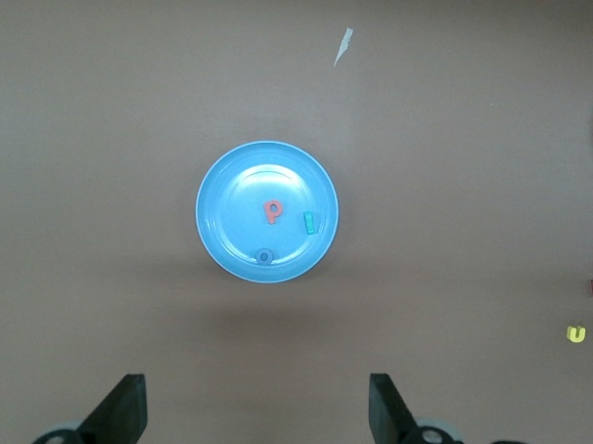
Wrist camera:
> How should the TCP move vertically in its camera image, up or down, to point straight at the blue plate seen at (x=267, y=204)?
up
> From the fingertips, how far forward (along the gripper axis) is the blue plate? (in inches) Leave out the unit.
15.3
